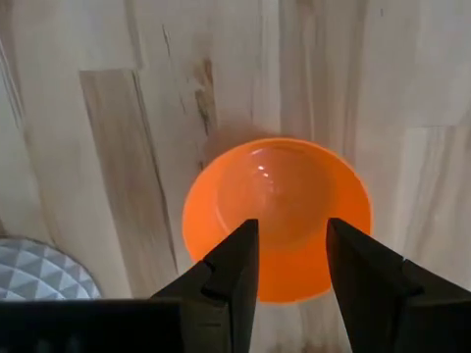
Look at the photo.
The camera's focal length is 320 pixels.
Counting only the direction the gripper points, the plain orange-red mini bowl located at [278, 180] is ahead of the jaw tips by 12.3 centimetres.
The lateral shift required before the jaws line up with the plain orange-red mini bowl located at [278, 180] is 0.2 centimetres to the left.
